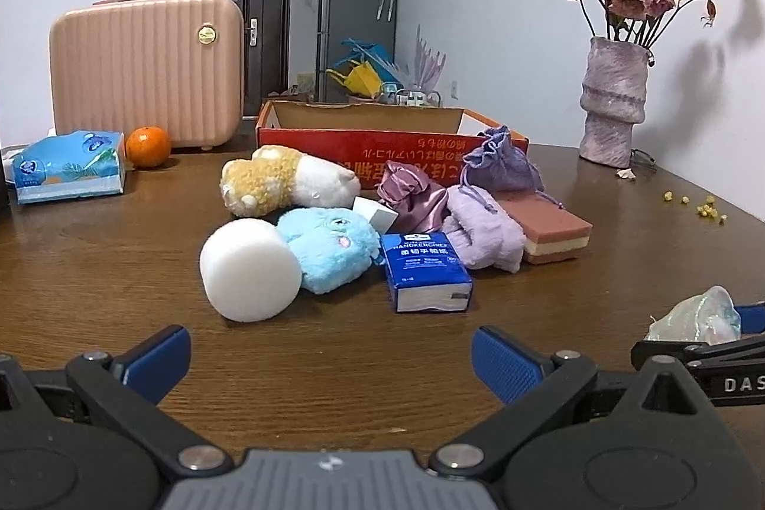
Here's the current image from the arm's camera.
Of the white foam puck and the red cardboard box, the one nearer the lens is the white foam puck.
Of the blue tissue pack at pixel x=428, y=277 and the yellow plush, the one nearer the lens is the blue tissue pack.
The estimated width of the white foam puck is 0.06 m.
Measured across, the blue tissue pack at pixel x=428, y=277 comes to 0.06 m.
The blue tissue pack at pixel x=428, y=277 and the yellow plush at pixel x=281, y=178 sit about 0.19 m from each other.
